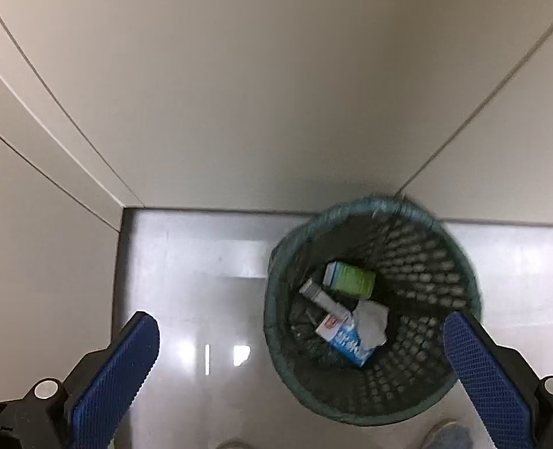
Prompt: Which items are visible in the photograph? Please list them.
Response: Dark woven-look basket, small packages, whitish crumpled item, pale floor and panels, blue gripper pads

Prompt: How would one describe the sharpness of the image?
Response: Somewhat soft and slightly blurry

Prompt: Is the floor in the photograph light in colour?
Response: Yes, it is.

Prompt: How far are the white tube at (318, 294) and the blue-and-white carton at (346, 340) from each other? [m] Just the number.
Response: 0.099

